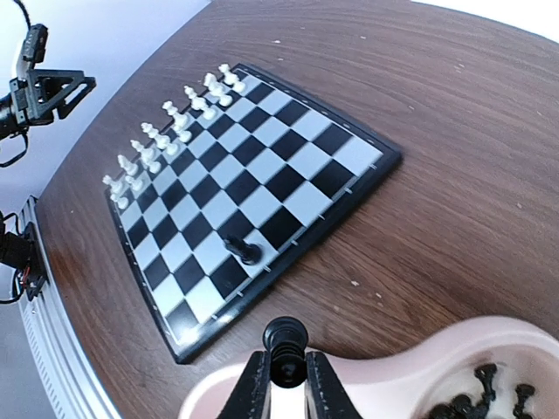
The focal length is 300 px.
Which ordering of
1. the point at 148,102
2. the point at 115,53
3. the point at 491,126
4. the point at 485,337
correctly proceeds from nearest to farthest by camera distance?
1. the point at 485,337
2. the point at 491,126
3. the point at 148,102
4. the point at 115,53

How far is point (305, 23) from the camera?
1.388 feet

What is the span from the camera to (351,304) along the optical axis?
223 millimetres

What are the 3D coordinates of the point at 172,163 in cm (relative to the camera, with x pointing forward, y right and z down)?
(34.7, -13.7, -5.4)

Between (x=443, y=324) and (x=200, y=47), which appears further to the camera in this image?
(x=200, y=47)

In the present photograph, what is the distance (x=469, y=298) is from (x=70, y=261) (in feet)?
1.68

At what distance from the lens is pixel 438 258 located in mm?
212

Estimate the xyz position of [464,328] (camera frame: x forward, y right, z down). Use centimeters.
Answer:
(18.0, 13.5, 9.0)

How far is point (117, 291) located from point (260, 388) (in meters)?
0.32

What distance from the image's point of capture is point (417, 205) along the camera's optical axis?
237 mm

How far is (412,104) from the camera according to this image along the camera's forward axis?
28.3 cm

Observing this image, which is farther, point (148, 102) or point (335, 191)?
point (148, 102)

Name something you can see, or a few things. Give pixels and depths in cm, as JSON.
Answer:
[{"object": "pink double-bowl dish", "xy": [420, 367], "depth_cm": 14.6}]

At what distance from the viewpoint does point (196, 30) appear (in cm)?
56.5

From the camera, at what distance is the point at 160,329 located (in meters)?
0.25

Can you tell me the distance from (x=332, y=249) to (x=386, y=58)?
0.25 meters

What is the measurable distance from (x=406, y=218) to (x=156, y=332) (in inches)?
10.51

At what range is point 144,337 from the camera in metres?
0.27
